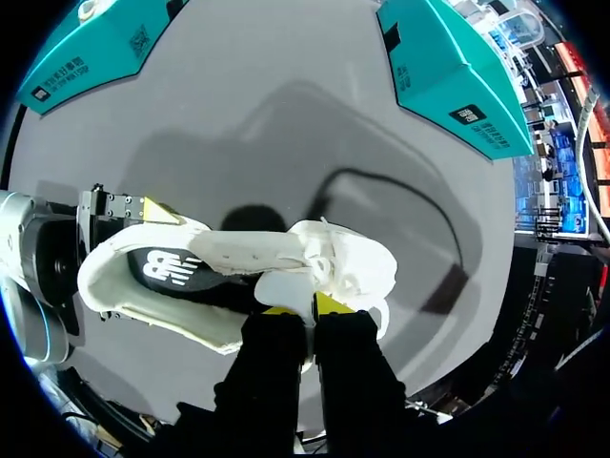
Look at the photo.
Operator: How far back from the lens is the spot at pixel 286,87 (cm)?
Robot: 21.2 centimetres
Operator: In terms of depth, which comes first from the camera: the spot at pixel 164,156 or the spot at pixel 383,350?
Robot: the spot at pixel 164,156
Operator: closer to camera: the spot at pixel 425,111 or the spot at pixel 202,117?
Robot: the spot at pixel 202,117
